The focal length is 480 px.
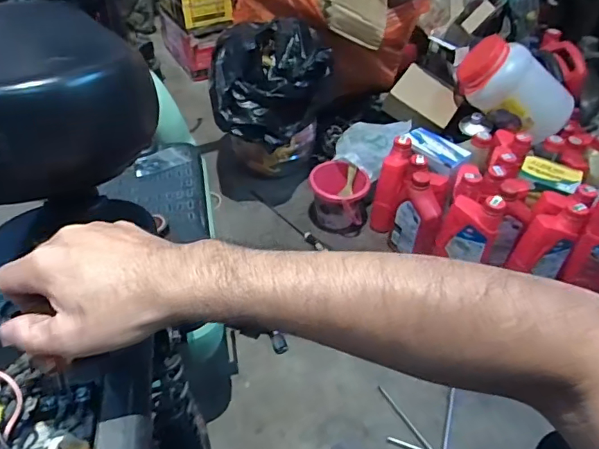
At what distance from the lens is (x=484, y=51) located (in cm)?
124.6

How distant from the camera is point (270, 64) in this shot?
1.231 m

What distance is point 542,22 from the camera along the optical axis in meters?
2.398

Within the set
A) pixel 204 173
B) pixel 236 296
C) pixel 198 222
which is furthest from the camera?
pixel 204 173

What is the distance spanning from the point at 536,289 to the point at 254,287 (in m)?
0.157

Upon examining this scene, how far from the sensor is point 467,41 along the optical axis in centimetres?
142.1

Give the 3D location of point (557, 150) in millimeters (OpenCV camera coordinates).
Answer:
(702, -202, 1295)

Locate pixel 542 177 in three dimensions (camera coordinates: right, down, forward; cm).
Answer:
(60.8, -11.7, 119.2)

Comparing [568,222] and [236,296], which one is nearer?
[236,296]

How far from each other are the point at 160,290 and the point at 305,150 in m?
1.275

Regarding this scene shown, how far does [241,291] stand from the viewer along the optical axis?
274 millimetres

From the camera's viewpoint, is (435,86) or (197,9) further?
(197,9)

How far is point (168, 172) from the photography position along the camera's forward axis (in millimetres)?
994

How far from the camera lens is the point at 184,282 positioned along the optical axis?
279 millimetres

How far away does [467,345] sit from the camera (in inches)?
10.05

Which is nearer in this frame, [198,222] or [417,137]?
[198,222]

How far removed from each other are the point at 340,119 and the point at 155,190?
71.9 centimetres

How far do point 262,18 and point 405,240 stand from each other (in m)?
0.856

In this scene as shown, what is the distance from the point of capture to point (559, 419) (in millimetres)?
265

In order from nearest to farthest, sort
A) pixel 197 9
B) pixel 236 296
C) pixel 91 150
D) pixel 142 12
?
pixel 236 296 < pixel 91 150 < pixel 197 9 < pixel 142 12

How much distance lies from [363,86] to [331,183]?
334 millimetres

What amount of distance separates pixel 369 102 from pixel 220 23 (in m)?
0.890

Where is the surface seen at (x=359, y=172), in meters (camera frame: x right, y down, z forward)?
(0.162, -0.141, 1.284)
